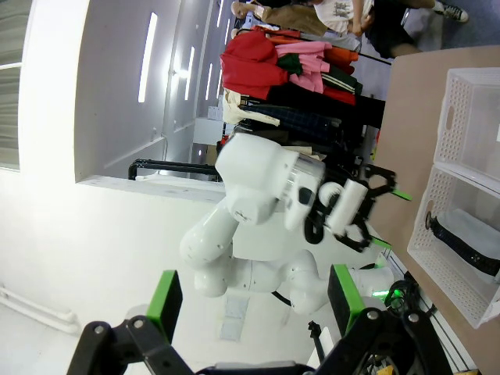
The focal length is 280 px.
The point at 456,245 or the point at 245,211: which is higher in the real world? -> The point at 245,211.
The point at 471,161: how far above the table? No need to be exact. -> 0 millimetres.
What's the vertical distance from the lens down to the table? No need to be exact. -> 483 millimetres.
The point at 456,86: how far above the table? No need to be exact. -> 48 millimetres.
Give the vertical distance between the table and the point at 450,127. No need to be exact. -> 48 millimetres.
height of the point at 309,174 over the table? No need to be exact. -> 374 millimetres.
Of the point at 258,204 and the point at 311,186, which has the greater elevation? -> The point at 258,204.
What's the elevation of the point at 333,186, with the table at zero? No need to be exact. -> 341 millimetres.
